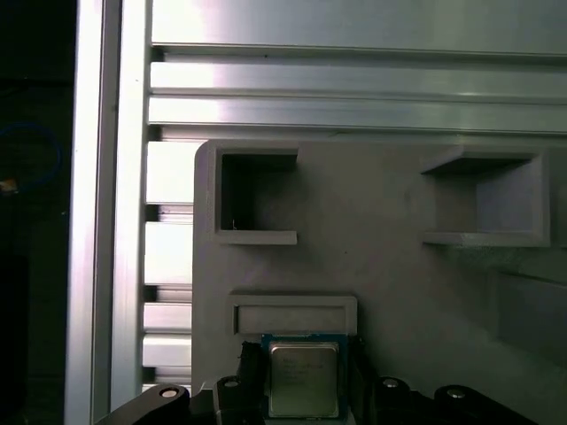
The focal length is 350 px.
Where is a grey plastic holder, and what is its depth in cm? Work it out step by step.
Position in the image: (282, 314)
Endpoints: (228, 314), (356, 315)
Size in the image = sqrt((356 - 228)**2 + (315 - 314)**2) = 128 px
Real size ~ 5.7 cm
Distance from the camera = focal length * real size / size in the image = 350 * 5.7 / 128 = 15.6 cm
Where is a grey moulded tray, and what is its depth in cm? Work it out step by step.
Position in the image: (491, 192)
Endpoints: (435, 196), (549, 196)
Size in the image = 549 - 435 = 114 px
Real size ~ 4.6 cm
Distance from the camera = focal length * real size / size in the image = 350 * 4.6 / 114 = 14.1 cm
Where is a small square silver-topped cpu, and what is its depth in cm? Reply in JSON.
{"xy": [304, 367], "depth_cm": 14.0}
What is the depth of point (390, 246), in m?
0.167
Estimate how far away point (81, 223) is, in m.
0.172
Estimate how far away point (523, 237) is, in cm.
12.8
